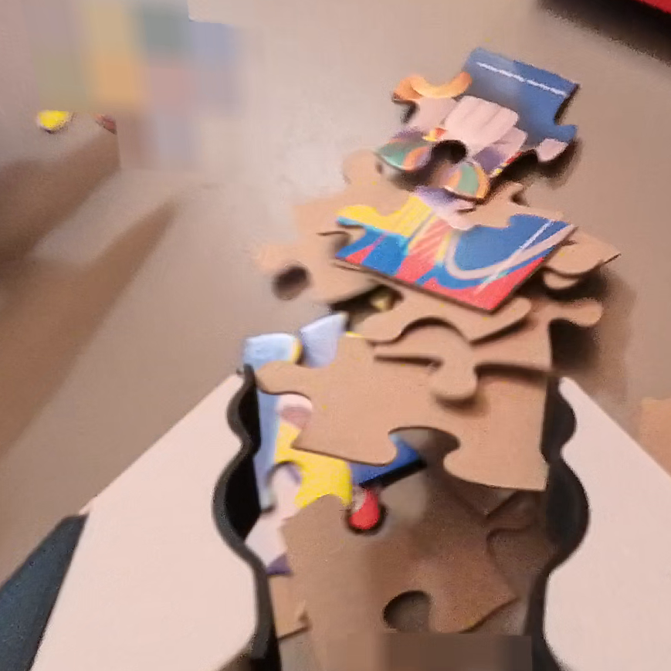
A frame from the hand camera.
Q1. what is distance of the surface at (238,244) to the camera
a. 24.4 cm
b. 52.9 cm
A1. a

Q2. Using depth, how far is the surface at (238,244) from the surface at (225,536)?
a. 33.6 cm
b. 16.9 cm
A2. b

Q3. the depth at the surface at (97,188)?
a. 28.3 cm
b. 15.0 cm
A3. a

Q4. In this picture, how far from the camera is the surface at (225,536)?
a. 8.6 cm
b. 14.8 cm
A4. a

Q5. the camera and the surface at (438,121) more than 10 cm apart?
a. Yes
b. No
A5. a

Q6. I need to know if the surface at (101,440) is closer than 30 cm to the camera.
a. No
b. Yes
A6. b

